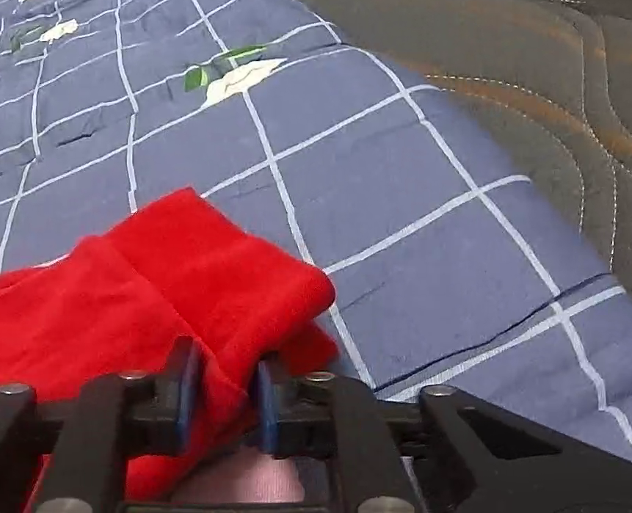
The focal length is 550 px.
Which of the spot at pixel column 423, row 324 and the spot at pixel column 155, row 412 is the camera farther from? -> spot at pixel column 423, row 324
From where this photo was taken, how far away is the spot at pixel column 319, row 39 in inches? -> 12.5
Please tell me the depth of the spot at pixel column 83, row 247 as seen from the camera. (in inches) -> 7.5
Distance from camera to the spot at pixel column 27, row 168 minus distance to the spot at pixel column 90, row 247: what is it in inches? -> 3.6
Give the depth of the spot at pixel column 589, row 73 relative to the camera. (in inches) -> 12.6
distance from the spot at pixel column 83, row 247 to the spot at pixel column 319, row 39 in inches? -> 8.0
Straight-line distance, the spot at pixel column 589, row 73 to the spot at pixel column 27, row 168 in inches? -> 14.2
